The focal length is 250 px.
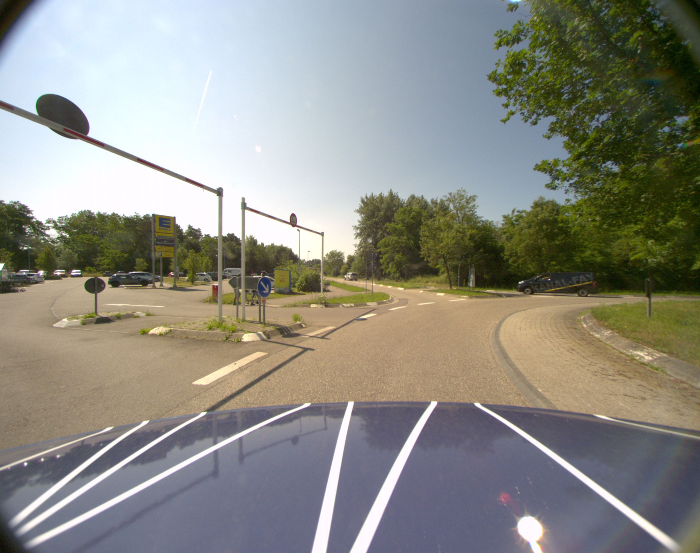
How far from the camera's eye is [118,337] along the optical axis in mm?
6915

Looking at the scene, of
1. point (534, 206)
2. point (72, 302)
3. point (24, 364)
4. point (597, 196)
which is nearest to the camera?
point (597, 196)

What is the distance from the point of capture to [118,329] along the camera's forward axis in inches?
320

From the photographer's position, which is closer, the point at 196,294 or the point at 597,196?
the point at 597,196

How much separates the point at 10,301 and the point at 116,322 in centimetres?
1662

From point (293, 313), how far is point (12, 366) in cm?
775

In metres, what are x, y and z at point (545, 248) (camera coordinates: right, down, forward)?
(17.67, -2.78, 22.41)

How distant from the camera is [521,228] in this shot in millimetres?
24648

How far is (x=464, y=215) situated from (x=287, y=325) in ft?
106

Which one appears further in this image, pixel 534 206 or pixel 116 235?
pixel 116 235

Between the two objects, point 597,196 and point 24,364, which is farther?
point 24,364

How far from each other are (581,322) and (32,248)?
11027 centimetres

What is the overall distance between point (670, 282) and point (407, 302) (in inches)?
1053

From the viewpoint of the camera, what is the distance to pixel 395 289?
91.7 feet

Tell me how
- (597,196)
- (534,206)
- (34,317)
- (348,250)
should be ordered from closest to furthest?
1. (597,196)
2. (34,317)
3. (534,206)
4. (348,250)

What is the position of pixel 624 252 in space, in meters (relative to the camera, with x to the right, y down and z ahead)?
(22.96, -2.26, 20.65)

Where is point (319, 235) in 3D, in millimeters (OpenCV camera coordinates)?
(-1697, -2291, 12955)

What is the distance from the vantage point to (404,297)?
18.5m

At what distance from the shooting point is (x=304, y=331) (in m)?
7.56

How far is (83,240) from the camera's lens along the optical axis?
7557 cm

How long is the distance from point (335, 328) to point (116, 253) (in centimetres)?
9397

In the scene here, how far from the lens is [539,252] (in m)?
23.4

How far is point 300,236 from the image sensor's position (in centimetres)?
3554
